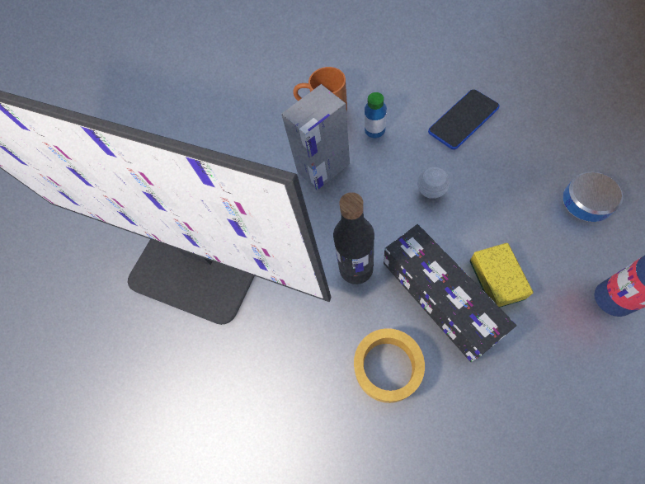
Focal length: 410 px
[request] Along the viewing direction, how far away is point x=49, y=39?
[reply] 42.1 inches.
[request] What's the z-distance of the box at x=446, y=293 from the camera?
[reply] 24.5 inches.
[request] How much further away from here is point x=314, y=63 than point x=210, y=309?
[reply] 9.0 inches.
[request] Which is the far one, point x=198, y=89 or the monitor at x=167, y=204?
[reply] Point x=198, y=89.
